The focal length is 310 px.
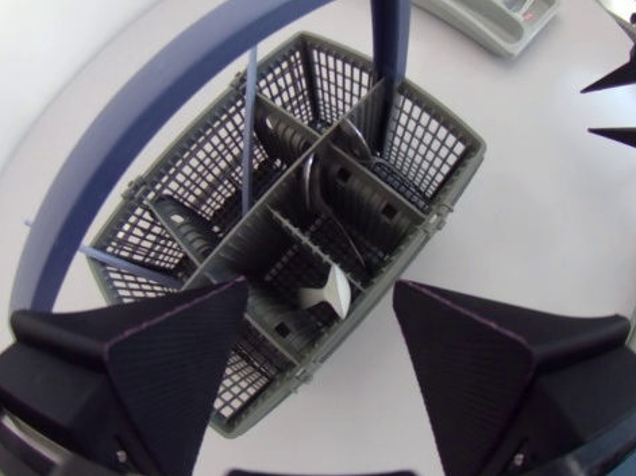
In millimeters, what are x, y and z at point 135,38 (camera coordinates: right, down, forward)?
(-312, -331, 368)

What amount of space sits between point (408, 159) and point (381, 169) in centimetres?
3.7

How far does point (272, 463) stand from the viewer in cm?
23.1

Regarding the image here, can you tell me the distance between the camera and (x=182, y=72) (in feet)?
0.192

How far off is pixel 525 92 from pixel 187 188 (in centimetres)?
38.6

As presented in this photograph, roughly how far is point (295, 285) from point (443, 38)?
13.68 inches

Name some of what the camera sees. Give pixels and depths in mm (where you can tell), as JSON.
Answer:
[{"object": "basket", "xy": [443, 146]}, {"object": "blue handle", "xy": [389, 37], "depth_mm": 124}]

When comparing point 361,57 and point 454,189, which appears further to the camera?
point 361,57

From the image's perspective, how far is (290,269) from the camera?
0.852 feet

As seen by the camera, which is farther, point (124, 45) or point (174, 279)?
point (124, 45)

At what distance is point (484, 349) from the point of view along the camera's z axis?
5.7 cm

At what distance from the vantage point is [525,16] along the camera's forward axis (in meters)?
0.303

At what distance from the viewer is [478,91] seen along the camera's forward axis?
28.6cm

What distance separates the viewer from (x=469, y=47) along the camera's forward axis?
300 millimetres

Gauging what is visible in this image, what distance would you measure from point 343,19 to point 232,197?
0.921 ft

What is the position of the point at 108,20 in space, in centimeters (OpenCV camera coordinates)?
(-38.4, -38.4, 34.9)

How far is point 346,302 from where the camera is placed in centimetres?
13.7

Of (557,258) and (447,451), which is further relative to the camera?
(557,258)
